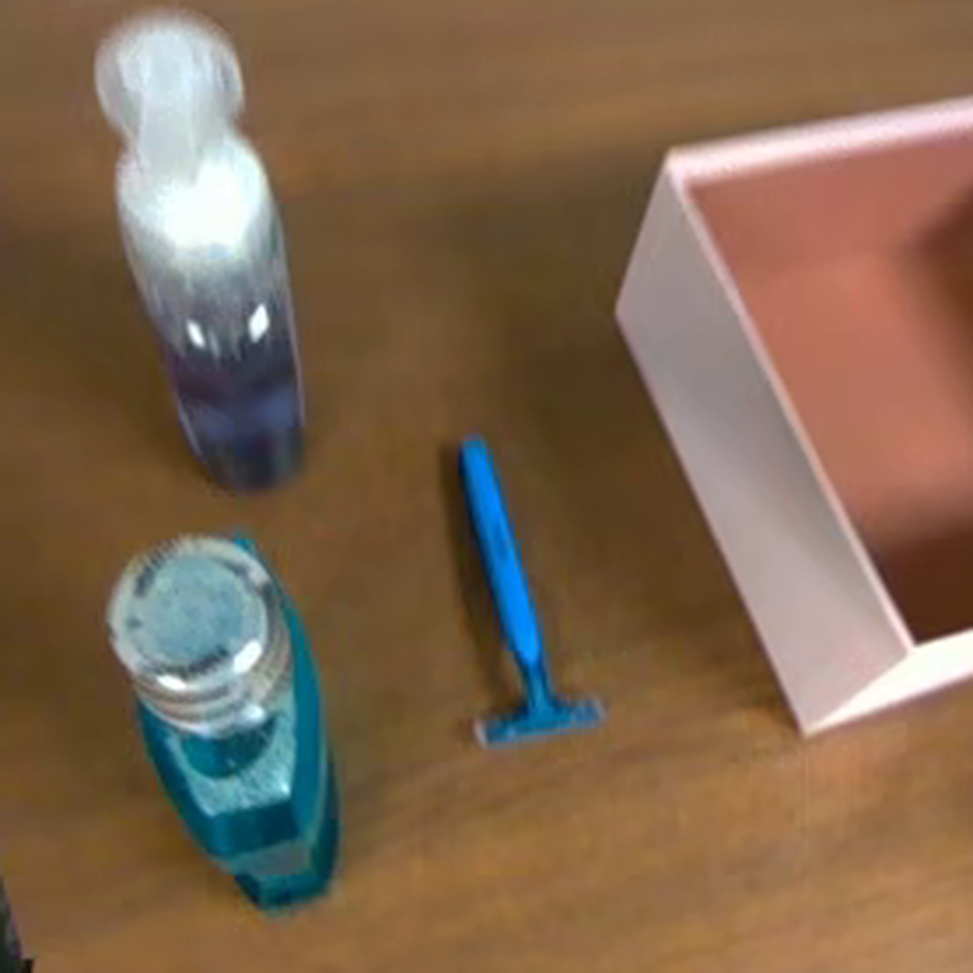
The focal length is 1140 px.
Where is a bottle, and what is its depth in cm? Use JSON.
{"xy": [201, 229], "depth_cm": 31.0}
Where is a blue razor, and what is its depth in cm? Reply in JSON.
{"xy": [551, 712], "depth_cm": 39.1}
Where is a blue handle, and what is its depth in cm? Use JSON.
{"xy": [488, 512], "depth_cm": 41.2}
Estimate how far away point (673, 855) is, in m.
0.383
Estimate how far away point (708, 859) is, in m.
0.384
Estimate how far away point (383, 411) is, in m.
0.443
